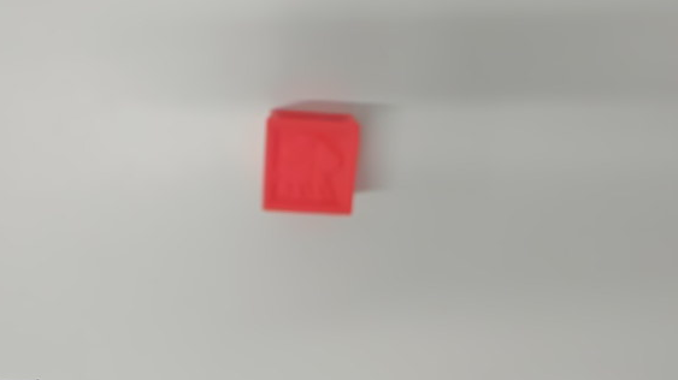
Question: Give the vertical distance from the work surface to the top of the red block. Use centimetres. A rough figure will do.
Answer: 5

